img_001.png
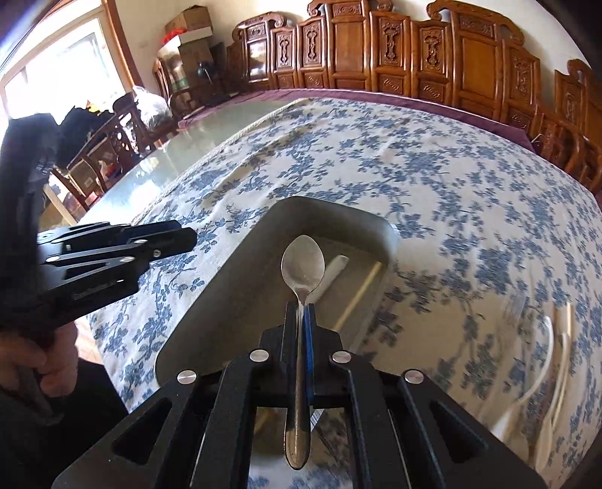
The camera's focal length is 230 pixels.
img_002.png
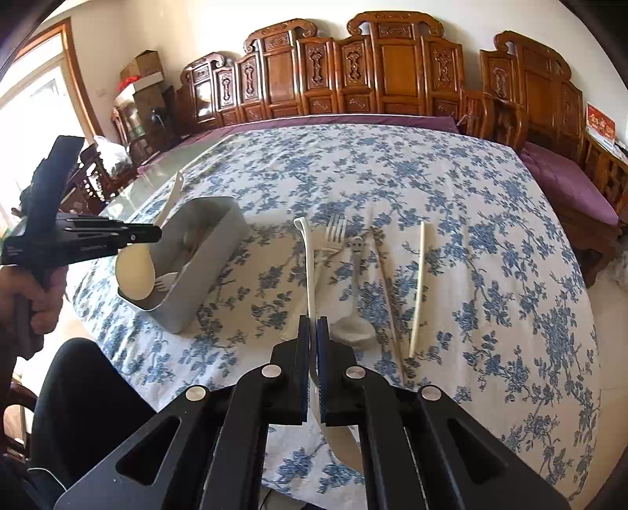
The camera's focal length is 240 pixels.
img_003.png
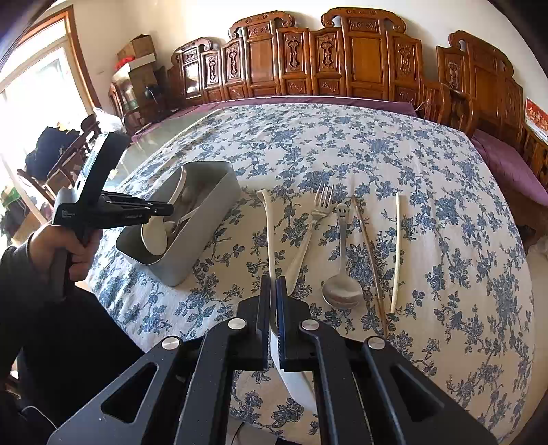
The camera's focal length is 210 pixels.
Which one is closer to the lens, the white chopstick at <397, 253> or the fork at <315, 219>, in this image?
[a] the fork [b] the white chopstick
[b] the white chopstick
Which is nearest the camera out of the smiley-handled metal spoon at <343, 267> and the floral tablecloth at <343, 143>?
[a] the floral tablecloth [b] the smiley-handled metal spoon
[b] the smiley-handled metal spoon
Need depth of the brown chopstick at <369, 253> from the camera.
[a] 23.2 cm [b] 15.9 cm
[a] 23.2 cm
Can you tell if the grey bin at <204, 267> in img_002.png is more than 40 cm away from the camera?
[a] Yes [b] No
[b] No
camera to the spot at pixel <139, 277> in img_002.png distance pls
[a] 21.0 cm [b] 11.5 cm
[a] 21.0 cm
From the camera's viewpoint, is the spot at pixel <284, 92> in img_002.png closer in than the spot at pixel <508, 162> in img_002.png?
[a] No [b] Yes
[a] No
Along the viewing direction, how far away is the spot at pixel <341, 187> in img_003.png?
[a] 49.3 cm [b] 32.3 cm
[b] 32.3 cm
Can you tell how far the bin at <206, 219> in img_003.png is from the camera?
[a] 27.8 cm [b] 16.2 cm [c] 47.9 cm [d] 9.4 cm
[a] 27.8 cm
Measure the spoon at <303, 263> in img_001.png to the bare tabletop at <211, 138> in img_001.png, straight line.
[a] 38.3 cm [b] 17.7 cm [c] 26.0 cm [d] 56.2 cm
[d] 56.2 cm
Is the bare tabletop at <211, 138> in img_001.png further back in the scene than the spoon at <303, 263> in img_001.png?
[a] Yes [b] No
[a] Yes
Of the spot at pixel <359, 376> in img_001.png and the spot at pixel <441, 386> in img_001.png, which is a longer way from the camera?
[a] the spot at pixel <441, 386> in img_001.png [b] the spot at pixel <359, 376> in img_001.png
[a] the spot at pixel <441, 386> in img_001.png
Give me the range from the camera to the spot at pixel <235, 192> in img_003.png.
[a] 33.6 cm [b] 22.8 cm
[a] 33.6 cm
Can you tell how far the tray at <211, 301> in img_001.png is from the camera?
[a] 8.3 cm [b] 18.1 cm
[b] 18.1 cm
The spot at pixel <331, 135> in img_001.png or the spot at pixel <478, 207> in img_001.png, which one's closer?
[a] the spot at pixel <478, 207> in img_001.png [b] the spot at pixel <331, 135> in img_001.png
[a] the spot at pixel <478, 207> in img_001.png
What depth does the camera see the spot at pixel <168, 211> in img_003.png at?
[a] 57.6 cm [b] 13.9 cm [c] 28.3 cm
[c] 28.3 cm
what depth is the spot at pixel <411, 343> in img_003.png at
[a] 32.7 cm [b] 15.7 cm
[b] 15.7 cm
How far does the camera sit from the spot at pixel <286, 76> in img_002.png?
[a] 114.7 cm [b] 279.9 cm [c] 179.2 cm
[a] 114.7 cm
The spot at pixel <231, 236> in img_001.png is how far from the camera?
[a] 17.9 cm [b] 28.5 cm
[b] 28.5 cm
